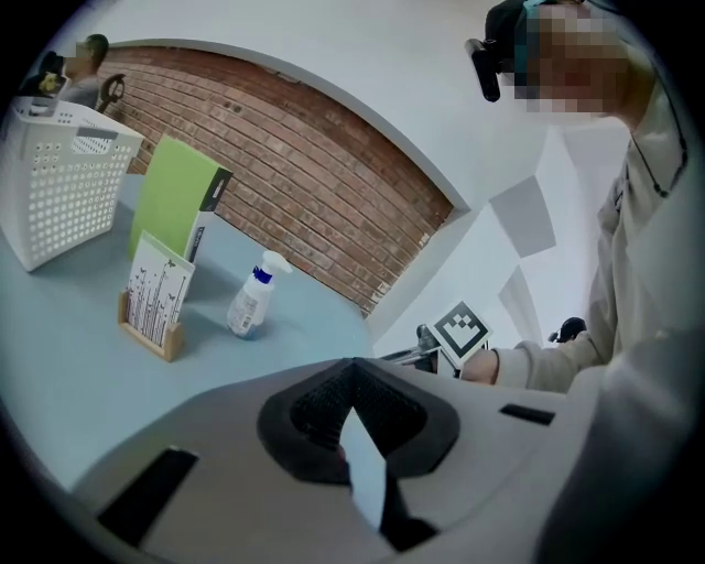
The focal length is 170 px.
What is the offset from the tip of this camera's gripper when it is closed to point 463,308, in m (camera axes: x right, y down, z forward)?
(0.132, -0.015, 0.075)

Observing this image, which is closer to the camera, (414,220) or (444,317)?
(444,317)

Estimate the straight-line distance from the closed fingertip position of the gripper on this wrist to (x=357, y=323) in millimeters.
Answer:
553

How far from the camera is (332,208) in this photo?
65.7 centimetres

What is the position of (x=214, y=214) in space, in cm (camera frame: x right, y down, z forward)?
(-59.9, -28.2, 57.8)

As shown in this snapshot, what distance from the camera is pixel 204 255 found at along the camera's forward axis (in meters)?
0.367

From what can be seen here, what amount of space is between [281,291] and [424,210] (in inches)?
27.29

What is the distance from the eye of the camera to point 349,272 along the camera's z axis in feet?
2.517

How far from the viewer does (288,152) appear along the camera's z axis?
0.552 m

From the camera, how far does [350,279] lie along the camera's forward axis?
30.67 inches

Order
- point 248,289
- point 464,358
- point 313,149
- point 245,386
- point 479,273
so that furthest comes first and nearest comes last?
point 479,273
point 313,149
point 248,289
point 464,358
point 245,386

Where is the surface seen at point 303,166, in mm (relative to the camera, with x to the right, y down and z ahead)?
(-193, -450, 581)

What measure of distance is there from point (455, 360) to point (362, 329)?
0.479 meters

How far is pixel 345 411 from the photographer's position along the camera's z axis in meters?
0.087

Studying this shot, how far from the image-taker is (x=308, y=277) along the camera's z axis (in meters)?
0.728

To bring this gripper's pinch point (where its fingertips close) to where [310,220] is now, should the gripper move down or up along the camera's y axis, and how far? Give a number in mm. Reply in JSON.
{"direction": "up", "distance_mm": 296}

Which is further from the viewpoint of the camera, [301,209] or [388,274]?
[388,274]

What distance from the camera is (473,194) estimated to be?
562mm

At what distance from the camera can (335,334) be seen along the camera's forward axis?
0.493 m

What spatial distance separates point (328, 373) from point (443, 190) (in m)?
0.801

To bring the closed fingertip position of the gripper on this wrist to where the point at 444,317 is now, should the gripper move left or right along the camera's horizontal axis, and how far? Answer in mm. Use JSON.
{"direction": "right", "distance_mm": 107}

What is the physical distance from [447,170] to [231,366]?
850mm

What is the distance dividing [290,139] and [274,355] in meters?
0.759

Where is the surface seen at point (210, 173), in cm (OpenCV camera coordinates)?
(-18.6, -14.0, 15.8)

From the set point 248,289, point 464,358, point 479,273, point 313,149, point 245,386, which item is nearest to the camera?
point 245,386

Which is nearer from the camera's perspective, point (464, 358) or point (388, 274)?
point (464, 358)

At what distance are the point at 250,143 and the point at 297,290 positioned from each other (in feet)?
2.111
